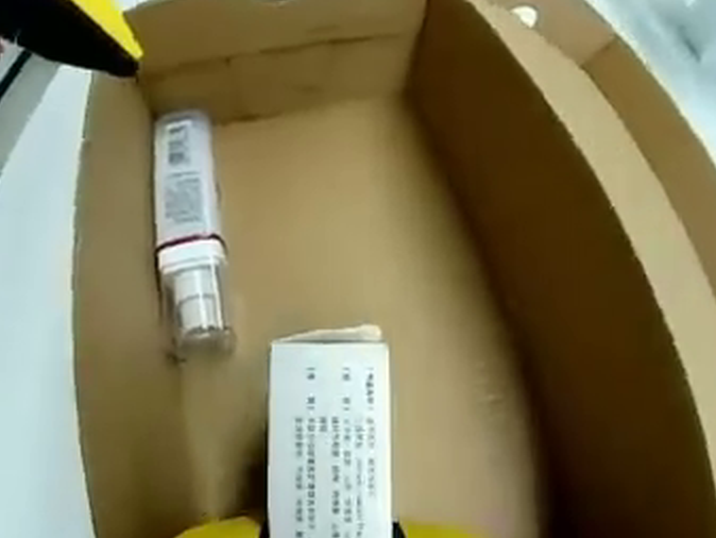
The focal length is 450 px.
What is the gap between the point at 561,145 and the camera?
140 millimetres

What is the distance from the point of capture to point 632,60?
0.237 m

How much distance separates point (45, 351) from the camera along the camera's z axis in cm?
17.4

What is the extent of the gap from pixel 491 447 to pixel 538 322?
55mm

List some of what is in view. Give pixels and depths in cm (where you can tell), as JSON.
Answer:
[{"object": "box wall", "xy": [561, 254], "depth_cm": 15.1}, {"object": "long white printed carton", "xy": [328, 488], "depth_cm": 8.8}, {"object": "clear cap", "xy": [198, 300]}]

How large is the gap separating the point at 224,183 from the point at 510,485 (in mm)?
195

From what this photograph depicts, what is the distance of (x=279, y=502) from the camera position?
8.6cm

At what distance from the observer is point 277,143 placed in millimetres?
232

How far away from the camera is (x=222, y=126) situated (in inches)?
9.30

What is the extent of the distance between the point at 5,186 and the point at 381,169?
0.233 meters

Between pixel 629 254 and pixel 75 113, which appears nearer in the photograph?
pixel 629 254

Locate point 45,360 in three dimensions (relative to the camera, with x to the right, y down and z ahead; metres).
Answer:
(-0.148, 0.041, 0.172)

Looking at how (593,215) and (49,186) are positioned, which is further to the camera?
(49,186)

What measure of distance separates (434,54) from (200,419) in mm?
204

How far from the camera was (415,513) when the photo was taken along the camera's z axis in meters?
0.156

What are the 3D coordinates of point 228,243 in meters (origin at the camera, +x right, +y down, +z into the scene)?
(-0.060, -0.012, 0.203)

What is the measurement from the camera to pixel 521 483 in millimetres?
164

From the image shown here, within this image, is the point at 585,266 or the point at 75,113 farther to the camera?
the point at 75,113
